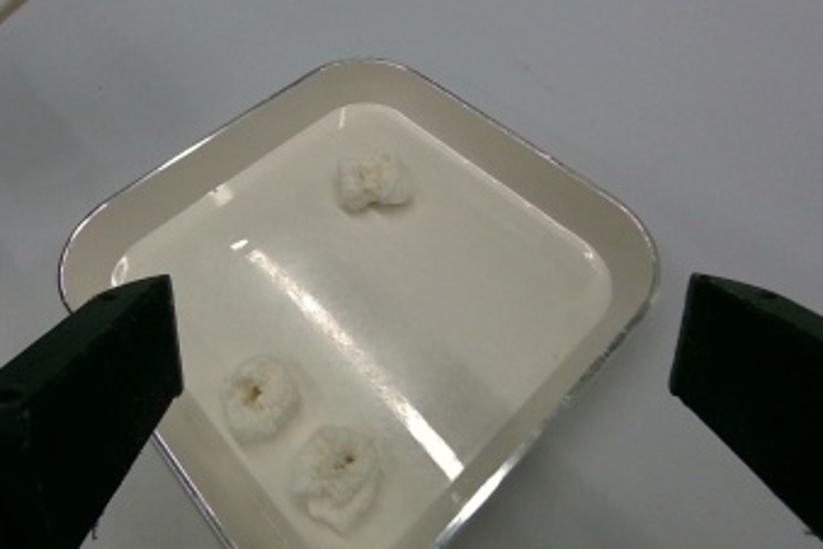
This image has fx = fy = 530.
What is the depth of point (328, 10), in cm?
26.7
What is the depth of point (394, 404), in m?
0.15
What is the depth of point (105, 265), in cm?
18.2
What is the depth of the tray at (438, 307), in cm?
16.6
